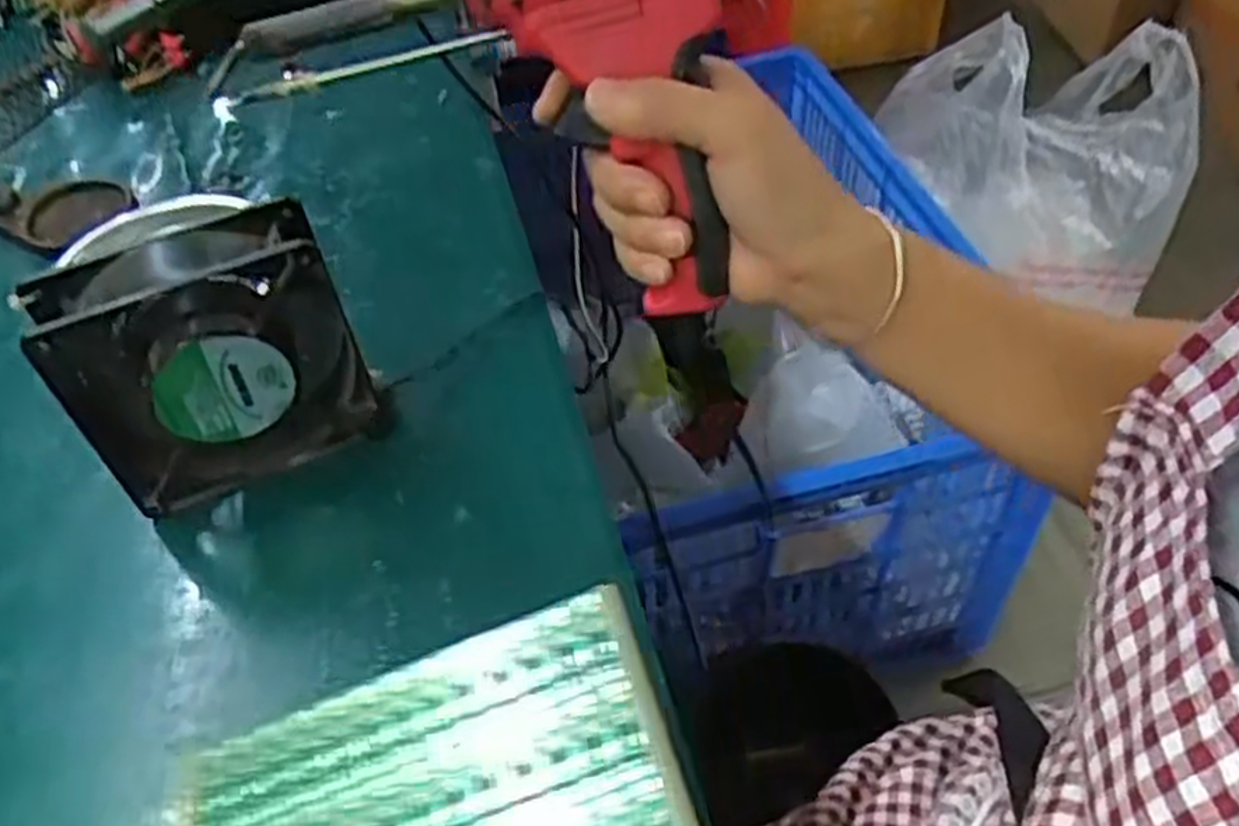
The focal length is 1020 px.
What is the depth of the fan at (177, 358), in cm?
45.9
